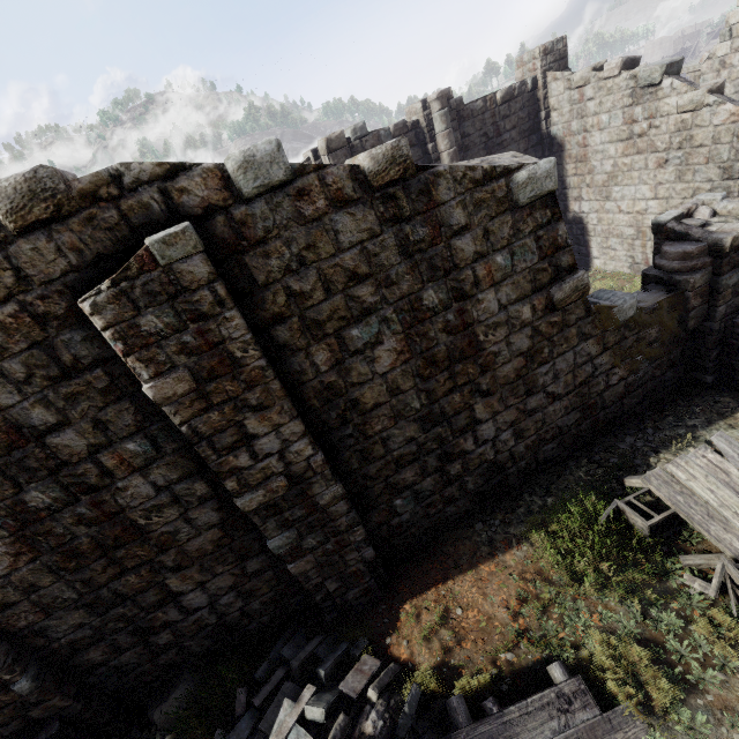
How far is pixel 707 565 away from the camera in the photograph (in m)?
5.39

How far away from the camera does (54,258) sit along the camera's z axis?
3.76 meters

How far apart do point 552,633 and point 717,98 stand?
13557 mm

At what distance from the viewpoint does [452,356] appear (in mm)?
5938

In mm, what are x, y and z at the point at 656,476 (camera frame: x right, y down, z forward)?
(4665, 1737, 6008)

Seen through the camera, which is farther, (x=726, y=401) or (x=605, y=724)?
(x=726, y=401)

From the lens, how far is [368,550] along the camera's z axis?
252 inches

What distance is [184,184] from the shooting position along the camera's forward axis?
3.90m

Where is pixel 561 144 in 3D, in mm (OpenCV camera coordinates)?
(7561, -8832, 14531)

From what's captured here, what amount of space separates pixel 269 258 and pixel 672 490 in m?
6.93

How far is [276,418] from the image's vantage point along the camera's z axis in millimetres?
4832

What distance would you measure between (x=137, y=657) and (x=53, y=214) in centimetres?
682

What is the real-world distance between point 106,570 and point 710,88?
1730cm

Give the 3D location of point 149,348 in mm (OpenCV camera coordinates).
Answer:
(-2384, -231, 4004)

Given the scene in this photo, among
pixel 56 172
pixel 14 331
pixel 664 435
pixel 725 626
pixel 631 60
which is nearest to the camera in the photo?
pixel 56 172

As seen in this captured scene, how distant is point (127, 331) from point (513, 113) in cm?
1619

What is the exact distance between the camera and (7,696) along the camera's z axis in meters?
5.16

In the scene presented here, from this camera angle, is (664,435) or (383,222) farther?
(664,435)

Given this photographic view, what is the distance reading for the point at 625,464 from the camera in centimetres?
731

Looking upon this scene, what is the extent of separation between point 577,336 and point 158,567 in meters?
7.92

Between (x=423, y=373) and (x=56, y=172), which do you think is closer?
(x=56, y=172)

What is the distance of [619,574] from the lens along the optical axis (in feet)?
18.9

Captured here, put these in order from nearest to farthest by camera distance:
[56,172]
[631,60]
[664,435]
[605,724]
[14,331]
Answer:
[56,172], [14,331], [605,724], [664,435], [631,60]
